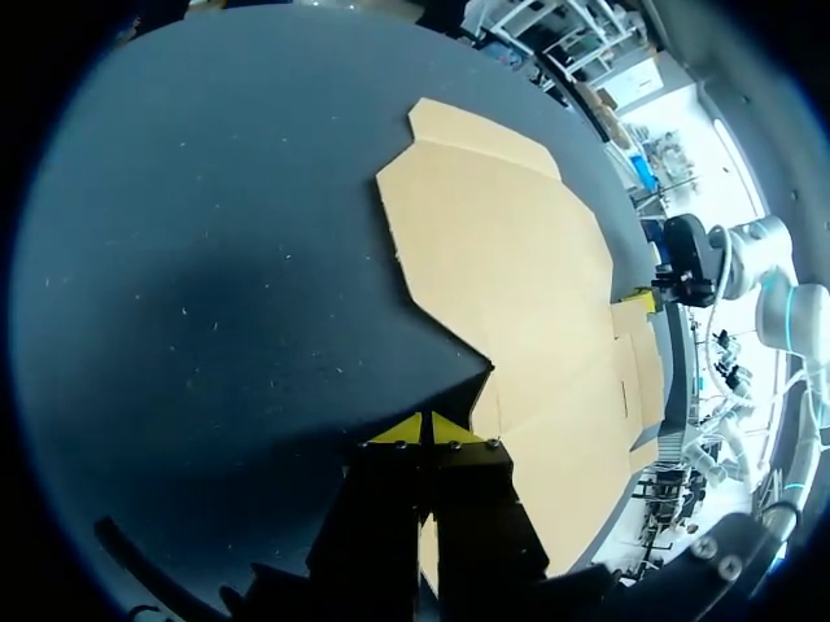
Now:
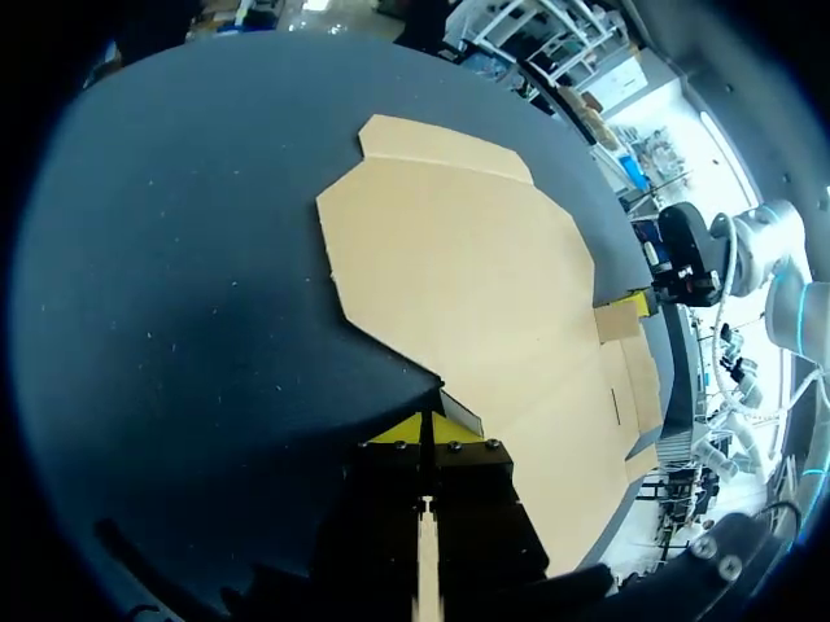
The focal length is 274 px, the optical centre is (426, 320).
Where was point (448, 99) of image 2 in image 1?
[482, 88]
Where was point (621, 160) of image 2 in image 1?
[632, 159]
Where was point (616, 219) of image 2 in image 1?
[629, 218]
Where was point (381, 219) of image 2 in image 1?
[436, 203]
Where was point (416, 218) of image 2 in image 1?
[466, 205]
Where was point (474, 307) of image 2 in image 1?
[516, 296]
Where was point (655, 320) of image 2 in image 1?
[660, 318]
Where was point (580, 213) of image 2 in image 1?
[599, 210]
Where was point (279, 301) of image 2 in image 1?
[339, 279]
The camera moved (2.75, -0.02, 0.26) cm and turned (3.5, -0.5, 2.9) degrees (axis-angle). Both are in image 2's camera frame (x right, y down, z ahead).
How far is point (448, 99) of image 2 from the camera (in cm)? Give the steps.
Same point in image 1: (482, 88)
Lens distortion: too large to triangulate
Depth: about 22.9 cm
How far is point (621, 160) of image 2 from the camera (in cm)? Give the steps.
Same point in image 1: (632, 159)
Lens distortion: too large to triangulate
Depth: about 120.8 cm
